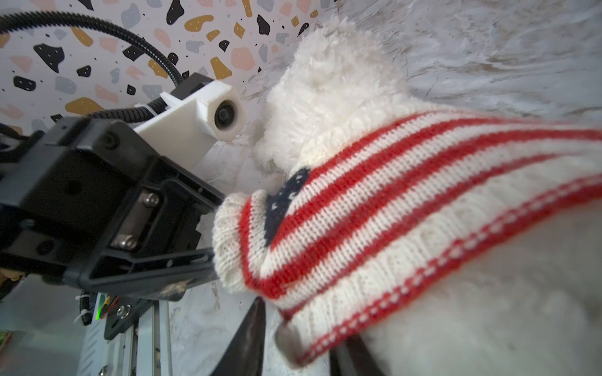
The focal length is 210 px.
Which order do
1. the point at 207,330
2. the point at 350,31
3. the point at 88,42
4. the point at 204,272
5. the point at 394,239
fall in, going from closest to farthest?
1. the point at 394,239
2. the point at 204,272
3. the point at 350,31
4. the point at 207,330
5. the point at 88,42

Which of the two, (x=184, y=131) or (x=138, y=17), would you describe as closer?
(x=184, y=131)

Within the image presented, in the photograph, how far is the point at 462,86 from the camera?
0.204 metres

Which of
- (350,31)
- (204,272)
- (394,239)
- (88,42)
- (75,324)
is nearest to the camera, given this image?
(394,239)

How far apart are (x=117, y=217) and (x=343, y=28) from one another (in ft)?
0.511

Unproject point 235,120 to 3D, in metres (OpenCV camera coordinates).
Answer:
(-0.048, -0.048, 0.168)

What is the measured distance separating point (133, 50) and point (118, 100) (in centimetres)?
10.5

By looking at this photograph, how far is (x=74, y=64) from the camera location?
41.5 centimetres

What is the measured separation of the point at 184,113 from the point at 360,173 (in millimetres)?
127

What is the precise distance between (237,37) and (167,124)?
0.495 meters

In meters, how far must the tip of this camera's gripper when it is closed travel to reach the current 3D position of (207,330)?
0.144

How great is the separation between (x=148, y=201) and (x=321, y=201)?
0.090m

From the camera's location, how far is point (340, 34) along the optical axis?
0.126 m

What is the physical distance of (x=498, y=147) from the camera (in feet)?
0.201

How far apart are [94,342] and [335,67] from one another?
0.376m

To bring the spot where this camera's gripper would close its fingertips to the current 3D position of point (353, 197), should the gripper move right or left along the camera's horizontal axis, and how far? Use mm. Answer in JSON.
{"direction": "right", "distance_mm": 20}

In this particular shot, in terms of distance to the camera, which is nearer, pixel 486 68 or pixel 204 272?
pixel 204 272

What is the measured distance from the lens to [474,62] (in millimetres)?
214

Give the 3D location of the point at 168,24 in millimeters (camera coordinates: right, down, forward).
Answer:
(-275, -323, 456)

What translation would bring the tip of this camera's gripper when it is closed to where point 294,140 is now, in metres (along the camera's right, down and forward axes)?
(0.000, -0.075, 0.033)

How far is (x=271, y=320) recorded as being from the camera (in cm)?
16.8

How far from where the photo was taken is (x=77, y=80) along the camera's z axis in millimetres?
426

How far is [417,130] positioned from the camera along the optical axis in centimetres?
7.4

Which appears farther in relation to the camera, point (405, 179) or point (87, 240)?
point (87, 240)

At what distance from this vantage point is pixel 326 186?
0.245ft

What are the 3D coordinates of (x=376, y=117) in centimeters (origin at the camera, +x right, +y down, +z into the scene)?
(3.3, -2.6, 8.7)

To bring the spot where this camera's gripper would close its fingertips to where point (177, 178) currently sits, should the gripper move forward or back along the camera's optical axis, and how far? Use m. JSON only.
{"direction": "forward", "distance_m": 0.020}
